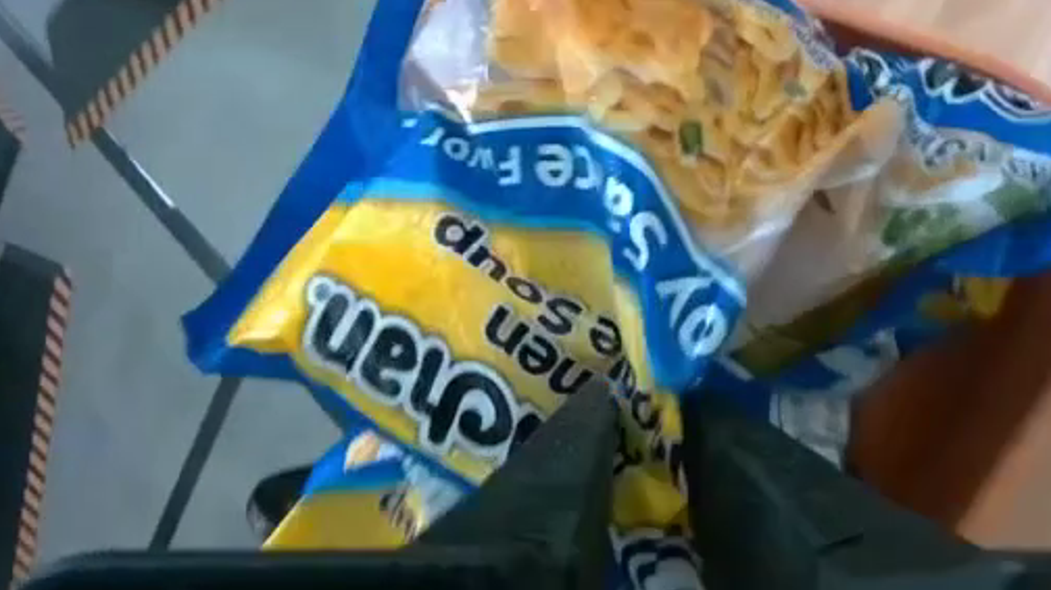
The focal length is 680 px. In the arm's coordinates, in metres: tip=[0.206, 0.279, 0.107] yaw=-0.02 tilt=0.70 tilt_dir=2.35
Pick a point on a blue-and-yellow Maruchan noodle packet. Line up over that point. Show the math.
Blue-and-yellow Maruchan noodle packet: at (601, 224)
Where the gripper would land: (647, 409)
Gap right in the image ≈ -0.001 m
Gap up in the image ≈ 0.029 m
Image right, in the arm's axes = (cos(yaw), sin(yaw)) = (cos(-0.02), sin(-0.02)) = (1.000, -0.020)
Image up, in the arm's axes = (-sin(yaw), cos(yaw)) = (0.020, 1.000)
Move = gap right × image right + gap up × image up = -0.001 × (1.000, -0.020) + 0.029 × (0.020, 1.000) = (0.000, 0.029) m
Target = tip + move = (0.206, 0.279) + (0.000, 0.029) = (0.206, 0.308) m
Length of the move = √(0.000² + 0.029²) = 0.029 m
Lined up already (within 0.02 m)? 0.029 ≥ 0.02, so no
